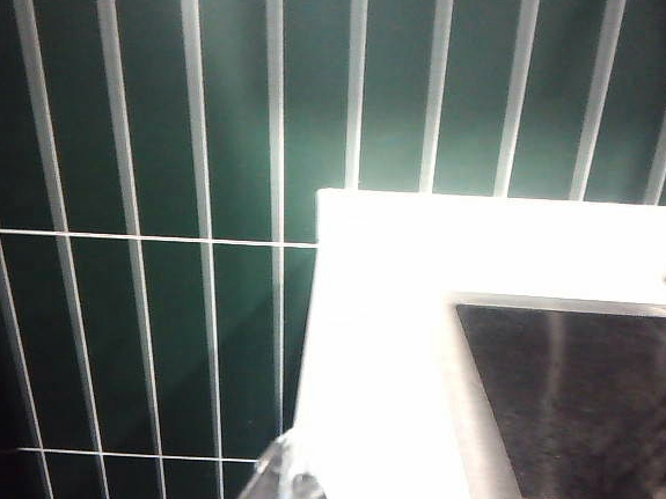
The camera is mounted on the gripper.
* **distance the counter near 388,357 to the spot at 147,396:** 406 millimeters
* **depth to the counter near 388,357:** 351 millimeters
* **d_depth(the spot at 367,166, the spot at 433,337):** 154 millimeters
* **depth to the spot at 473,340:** 377 millimeters
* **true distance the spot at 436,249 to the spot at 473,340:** 177 millimeters
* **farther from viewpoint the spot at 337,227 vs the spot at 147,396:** the spot at 147,396
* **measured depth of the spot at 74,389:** 641 millimeters
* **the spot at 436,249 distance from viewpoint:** 540 millimeters
